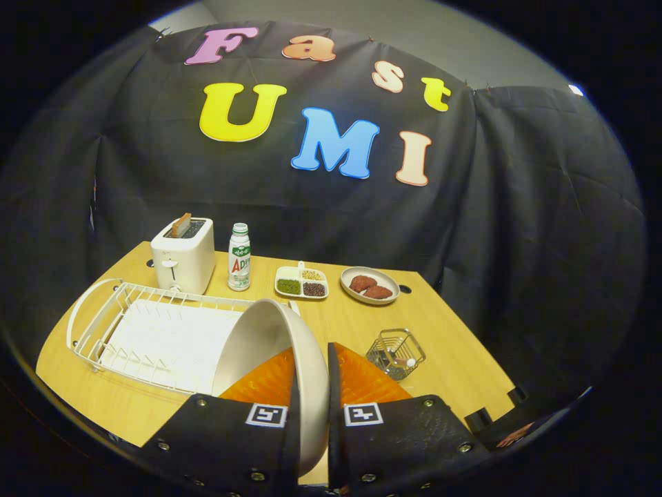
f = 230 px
| depth of the desk at 459,366 | 40 centimetres |
| distance from the spot at 478,306 to the spot at 385,349 | 85 centimetres |
| the spot at 201,181 or the spot at 478,306 farther away | the spot at 478,306 |
